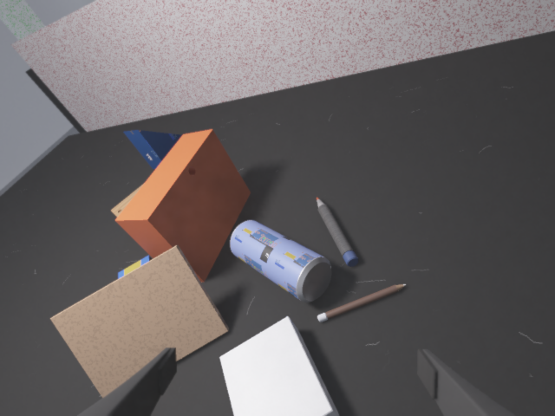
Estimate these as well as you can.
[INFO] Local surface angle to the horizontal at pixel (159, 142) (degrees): 90
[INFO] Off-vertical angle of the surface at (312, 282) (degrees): 0
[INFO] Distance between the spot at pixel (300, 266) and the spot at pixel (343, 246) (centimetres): 7
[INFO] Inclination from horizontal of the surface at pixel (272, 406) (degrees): 0
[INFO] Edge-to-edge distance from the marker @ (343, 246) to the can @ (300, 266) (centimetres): 2
